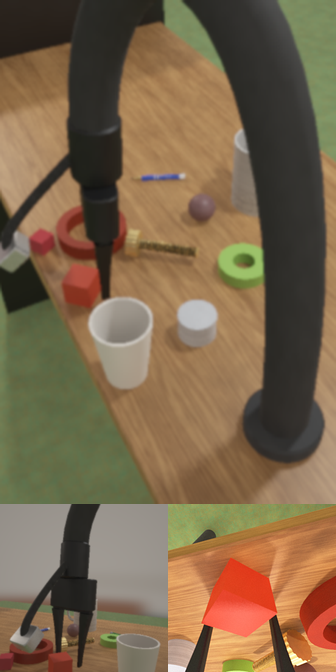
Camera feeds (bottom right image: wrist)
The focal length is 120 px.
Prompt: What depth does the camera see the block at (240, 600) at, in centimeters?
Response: Approximately 6.9 cm.

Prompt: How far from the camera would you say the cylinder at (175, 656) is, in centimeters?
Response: About 15.9 cm.

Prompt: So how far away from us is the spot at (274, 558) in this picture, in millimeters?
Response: Somewhere near 94 mm.

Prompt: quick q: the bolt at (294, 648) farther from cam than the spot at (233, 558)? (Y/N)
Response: Y

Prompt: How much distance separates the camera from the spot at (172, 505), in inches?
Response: Around 27.3 in.

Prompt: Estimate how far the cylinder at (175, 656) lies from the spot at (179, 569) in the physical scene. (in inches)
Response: They're about 5.3 in apart.

